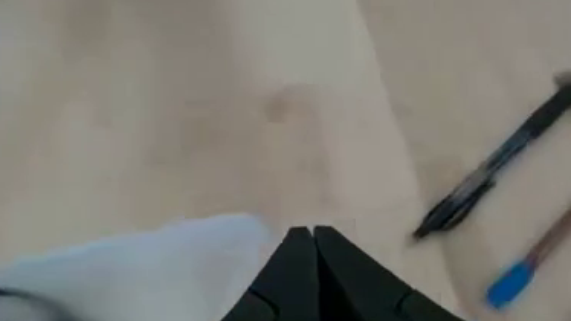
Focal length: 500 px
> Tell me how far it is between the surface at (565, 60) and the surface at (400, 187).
About 12.4 centimetres.
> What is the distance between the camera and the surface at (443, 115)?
About 30.1 centimetres.
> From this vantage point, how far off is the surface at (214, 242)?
About 30.1 centimetres.
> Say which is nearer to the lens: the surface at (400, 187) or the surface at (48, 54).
The surface at (400, 187).
